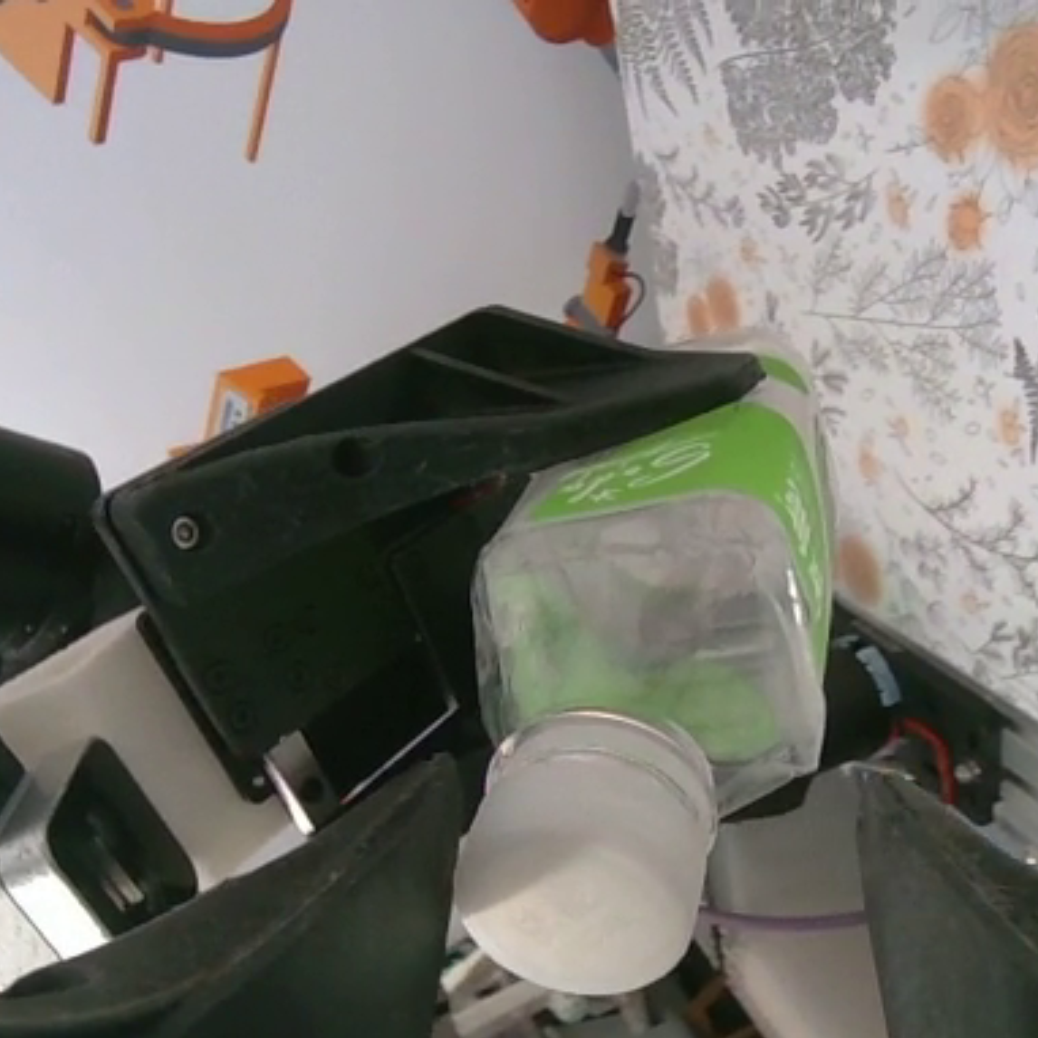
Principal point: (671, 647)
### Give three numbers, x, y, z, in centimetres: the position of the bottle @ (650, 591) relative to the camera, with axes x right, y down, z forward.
(-0.3, -0.9, 16.7)

